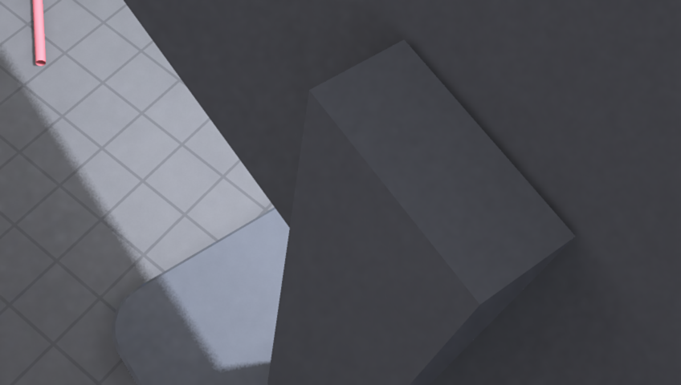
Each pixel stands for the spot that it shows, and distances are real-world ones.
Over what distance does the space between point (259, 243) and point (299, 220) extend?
227 millimetres

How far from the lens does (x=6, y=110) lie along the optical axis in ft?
1.516

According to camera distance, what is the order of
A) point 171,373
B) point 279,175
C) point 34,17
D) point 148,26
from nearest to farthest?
point 279,175
point 148,26
point 171,373
point 34,17

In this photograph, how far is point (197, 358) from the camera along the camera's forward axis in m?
0.400

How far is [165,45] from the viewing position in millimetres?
339

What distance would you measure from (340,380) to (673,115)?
0.171 meters

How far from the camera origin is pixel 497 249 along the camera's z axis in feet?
0.483

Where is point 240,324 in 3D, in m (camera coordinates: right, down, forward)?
(-0.053, 0.070, 0.411)

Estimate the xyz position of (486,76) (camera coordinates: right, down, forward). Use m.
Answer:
(0.029, -0.023, 0.151)

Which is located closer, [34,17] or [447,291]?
[447,291]

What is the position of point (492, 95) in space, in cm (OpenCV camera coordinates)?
(3.0, -1.9, 15.3)

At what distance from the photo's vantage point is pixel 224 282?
0.420m

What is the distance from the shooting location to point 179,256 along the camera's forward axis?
0.434 metres

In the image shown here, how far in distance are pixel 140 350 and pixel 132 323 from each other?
1.5cm

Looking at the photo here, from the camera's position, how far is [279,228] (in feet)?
1.436

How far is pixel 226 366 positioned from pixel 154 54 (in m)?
0.209

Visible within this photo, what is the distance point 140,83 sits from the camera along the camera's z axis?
48.1 cm

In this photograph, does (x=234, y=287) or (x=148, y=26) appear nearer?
(x=148, y=26)

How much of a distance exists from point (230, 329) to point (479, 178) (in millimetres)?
279

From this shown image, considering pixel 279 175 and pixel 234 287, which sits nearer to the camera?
pixel 279 175

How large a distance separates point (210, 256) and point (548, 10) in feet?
1.060

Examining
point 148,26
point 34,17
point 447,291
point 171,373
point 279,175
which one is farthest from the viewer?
point 34,17

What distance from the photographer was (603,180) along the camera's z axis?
13.7 cm
